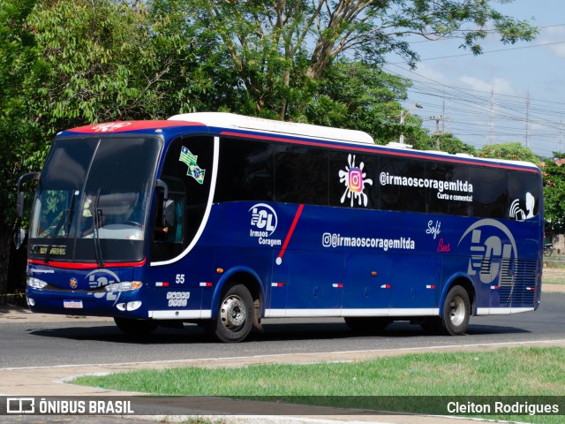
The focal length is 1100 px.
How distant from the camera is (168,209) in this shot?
57.1 ft

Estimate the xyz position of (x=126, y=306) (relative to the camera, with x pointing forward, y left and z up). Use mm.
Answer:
(17078, 2413, -1456)

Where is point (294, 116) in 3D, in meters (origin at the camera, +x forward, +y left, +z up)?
(29.72, -0.32, 2.58)

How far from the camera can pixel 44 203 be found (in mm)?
18219

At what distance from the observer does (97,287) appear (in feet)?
56.6

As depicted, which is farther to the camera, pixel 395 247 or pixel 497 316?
pixel 497 316

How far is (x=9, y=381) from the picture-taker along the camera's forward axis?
37.4ft

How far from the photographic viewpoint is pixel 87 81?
990 inches

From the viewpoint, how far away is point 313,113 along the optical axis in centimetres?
3031

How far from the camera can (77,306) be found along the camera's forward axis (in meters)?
17.3

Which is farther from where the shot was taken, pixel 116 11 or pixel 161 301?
pixel 116 11

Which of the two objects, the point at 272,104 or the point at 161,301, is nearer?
the point at 161,301

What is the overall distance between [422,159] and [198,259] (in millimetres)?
6560

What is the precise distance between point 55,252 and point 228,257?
2870mm

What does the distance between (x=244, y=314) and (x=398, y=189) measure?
15.7ft

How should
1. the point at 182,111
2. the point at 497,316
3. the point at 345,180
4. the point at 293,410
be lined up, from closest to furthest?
the point at 293,410 < the point at 345,180 < the point at 182,111 < the point at 497,316

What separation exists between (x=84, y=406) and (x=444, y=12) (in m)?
26.1

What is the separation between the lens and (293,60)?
30.9 metres

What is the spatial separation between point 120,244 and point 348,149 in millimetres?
5651

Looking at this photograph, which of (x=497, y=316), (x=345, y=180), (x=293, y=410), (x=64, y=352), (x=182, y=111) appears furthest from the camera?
(x=497, y=316)

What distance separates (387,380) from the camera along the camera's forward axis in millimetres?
13000

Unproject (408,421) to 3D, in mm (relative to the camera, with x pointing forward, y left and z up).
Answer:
(9211, -1051, -1751)

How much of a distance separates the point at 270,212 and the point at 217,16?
42.4 ft
